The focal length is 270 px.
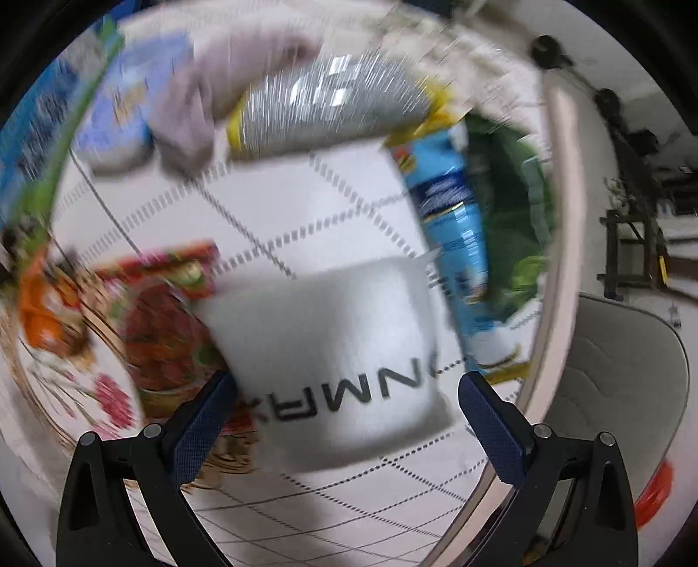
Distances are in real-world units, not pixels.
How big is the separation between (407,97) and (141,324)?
20.1cm

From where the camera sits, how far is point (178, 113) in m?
0.097

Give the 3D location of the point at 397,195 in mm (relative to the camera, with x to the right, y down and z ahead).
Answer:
(31, -62, 156)

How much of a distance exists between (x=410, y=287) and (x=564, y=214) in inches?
7.48

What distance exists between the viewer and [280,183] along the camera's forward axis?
14.6 centimetres

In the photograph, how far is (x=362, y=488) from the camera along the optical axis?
17.3 cm

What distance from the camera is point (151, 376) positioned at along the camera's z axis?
116 millimetres

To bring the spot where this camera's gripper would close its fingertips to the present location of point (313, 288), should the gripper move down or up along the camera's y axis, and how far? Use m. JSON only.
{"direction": "up", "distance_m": 0.039}

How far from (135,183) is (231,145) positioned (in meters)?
0.082

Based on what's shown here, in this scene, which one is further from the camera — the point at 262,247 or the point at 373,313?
the point at 262,247

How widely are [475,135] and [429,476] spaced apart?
0.253 meters

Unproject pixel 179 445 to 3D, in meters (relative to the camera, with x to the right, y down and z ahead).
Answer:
(-0.052, 0.046, 0.061)

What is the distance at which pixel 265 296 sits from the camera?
4.21 inches

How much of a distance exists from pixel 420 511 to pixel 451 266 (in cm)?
22.3

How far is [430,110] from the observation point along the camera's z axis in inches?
5.19

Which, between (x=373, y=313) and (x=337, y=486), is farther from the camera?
(x=337, y=486)

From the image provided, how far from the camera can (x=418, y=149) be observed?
0.140 meters

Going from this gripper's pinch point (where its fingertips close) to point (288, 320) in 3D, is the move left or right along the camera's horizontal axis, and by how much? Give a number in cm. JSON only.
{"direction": "left", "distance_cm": 2.5}

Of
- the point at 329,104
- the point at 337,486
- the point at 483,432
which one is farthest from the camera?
the point at 337,486

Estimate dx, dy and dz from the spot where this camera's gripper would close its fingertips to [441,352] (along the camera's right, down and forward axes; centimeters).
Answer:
(6.1, 0.1, 4.0)

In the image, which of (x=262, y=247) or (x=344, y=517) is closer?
(x=262, y=247)

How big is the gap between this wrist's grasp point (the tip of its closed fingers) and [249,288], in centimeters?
7.4

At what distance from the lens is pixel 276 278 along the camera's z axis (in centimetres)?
15.1

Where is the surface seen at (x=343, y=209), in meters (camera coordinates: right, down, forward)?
(-0.003, -0.051, 0.153)

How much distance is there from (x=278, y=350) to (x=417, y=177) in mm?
122

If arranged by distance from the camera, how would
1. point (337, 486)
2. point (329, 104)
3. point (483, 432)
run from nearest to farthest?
point (483, 432) → point (329, 104) → point (337, 486)

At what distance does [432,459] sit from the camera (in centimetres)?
17.9
